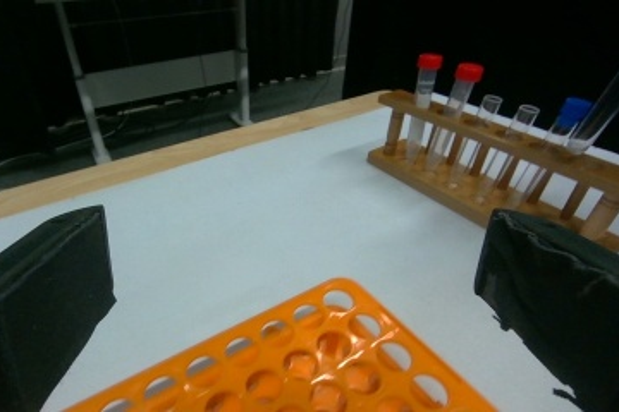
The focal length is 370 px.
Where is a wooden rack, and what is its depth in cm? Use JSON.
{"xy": [590, 172], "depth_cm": 27.6}
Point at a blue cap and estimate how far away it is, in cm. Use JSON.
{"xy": [573, 112], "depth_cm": 28.3}
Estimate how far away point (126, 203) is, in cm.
40.0
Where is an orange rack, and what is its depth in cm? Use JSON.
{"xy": [325, 356], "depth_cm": 20.0}
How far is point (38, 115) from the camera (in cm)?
148.4
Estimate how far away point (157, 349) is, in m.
0.259
